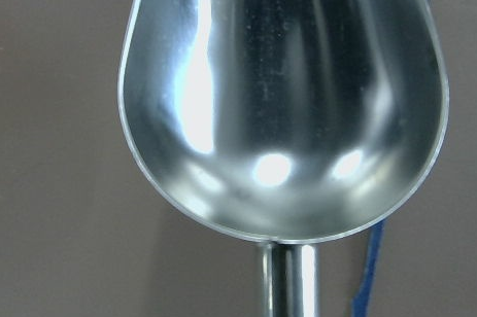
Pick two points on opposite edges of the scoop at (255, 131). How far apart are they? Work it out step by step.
Real size ≈ 8.7 cm
Edges: (125, 131), (443, 131)
Apparent size = 443 - 125 = 318 px
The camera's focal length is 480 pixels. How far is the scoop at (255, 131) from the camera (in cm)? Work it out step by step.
Distance = focal length × real size / apparent size = 480 × 8.7 / 318 = 13.1 cm
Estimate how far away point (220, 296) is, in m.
0.294
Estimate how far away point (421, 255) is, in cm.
27.2
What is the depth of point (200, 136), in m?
0.140
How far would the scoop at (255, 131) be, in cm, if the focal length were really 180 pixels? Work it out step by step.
Distance = focal length × real size / apparent size = 180 × 8.7 / 318 = 4.9 cm
